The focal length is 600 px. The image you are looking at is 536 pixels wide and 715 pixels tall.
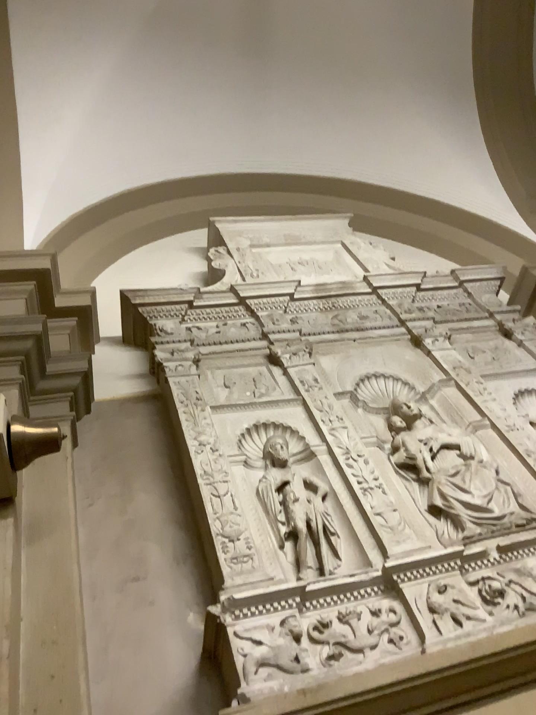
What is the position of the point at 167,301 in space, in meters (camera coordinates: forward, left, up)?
(3.17, 0.54, 0.29)

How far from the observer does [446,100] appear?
437cm

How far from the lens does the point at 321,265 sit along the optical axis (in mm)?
3721

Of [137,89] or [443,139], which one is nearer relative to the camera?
[137,89]

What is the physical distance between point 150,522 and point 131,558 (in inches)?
6.8

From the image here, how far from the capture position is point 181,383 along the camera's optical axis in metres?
2.64

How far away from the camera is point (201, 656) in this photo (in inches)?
73.8

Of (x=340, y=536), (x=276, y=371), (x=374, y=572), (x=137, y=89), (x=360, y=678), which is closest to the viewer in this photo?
(x=360, y=678)

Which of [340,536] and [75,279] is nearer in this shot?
[340,536]

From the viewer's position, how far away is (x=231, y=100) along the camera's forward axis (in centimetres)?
436

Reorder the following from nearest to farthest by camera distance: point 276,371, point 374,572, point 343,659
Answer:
1. point 343,659
2. point 374,572
3. point 276,371

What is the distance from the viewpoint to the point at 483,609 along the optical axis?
6.08 feet

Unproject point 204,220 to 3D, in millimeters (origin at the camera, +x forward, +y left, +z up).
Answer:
(4344, 474, 985)

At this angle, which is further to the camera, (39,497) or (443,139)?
(443,139)

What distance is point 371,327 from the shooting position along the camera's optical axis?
3244 mm

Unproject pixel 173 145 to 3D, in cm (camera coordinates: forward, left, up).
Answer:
(423, 68, 149)

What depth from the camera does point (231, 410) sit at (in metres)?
2.59

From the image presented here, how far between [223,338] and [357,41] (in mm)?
2735

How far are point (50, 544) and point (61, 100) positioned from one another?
9.27 feet

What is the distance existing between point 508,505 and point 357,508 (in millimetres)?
589

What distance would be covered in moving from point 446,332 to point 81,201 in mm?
2334

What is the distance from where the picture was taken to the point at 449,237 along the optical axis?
4.41m

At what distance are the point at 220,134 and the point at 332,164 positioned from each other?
0.89m
